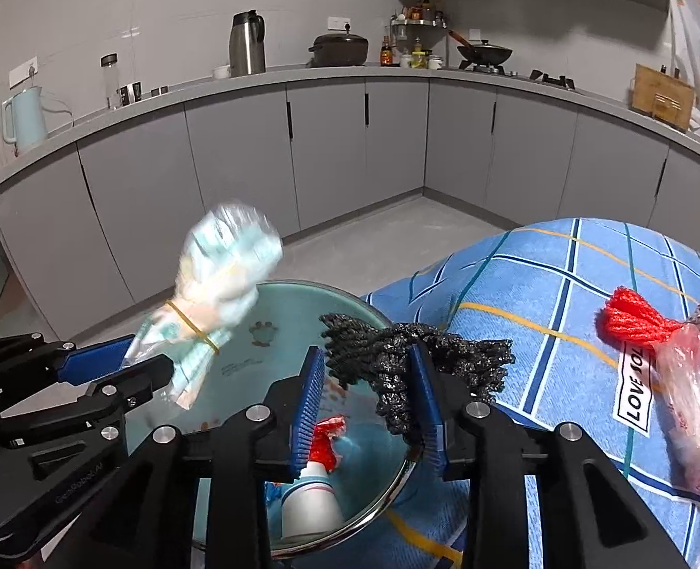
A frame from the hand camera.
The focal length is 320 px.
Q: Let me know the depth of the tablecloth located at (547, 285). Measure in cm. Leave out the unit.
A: 22.7
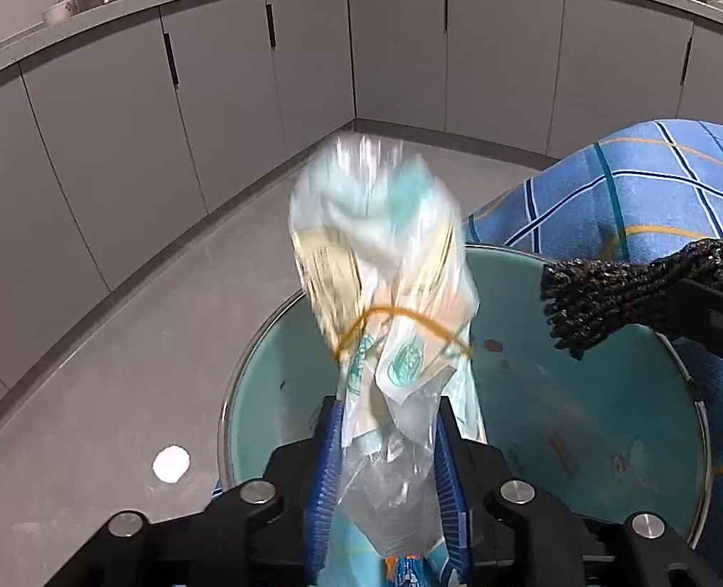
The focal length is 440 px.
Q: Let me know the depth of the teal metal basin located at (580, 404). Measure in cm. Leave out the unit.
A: 24.1
